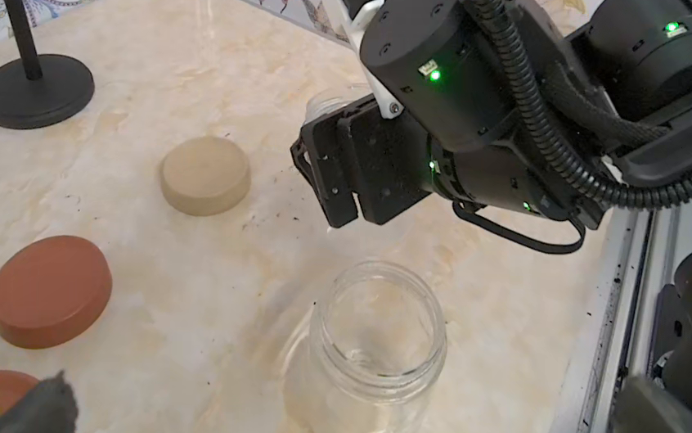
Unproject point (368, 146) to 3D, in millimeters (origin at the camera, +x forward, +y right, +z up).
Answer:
(317, 13, 39)

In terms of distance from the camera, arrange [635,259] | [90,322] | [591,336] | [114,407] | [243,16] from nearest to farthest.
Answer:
[114,407]
[90,322]
[591,336]
[635,259]
[243,16]

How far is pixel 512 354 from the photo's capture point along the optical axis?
46.7 cm

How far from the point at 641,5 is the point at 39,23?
71.3 centimetres

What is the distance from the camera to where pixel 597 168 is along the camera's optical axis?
0.734ft

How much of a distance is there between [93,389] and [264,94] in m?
0.342

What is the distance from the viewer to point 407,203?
1.107 ft

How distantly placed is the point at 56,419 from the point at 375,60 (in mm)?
151

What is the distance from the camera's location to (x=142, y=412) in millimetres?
407

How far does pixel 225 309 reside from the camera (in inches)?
18.17

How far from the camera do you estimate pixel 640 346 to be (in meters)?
0.486

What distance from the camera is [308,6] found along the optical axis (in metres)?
0.813

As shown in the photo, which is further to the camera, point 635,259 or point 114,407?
point 635,259

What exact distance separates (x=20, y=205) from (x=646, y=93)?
1.646 feet

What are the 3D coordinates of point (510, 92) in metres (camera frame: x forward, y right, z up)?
(0.208, 0.063, 0.045)

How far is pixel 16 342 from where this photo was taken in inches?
16.56

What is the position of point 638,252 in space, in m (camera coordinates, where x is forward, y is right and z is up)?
(0.556, 0.287, -0.028)

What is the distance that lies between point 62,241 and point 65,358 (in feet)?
0.289

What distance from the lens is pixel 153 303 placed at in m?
0.457

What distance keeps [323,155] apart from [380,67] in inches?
4.97

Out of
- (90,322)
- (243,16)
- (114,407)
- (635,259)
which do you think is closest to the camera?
(114,407)

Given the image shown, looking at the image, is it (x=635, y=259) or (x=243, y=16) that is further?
(x=243, y=16)
